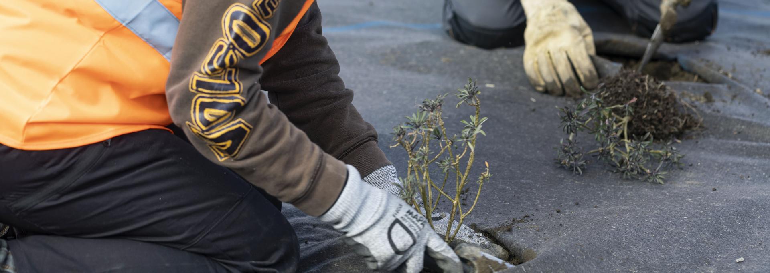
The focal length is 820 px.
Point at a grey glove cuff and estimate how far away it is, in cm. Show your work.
Location: (354, 204)
Edges: (338, 229), (366, 185)
Size in pixels = √((366 − 338)² + (229 − 185)²) = 52 px
Actual size ≈ 8.7 cm
Depth = focal length × actual size / size in pixels = 820 × 8.7 / 52 = 137.2 cm
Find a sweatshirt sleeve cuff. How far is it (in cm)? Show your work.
Location: (323, 187)
Edges: (307, 213), (340, 161)
Size in pixels = √((340 − 307)² + (213 − 161)²) = 62 px
Actual size ≈ 10.0 cm
Depth = focal length × actual size / size in pixels = 820 × 10.0 / 62 = 132.3 cm
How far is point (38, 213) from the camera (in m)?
1.342
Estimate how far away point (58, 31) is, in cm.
126.6
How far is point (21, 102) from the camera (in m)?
1.262
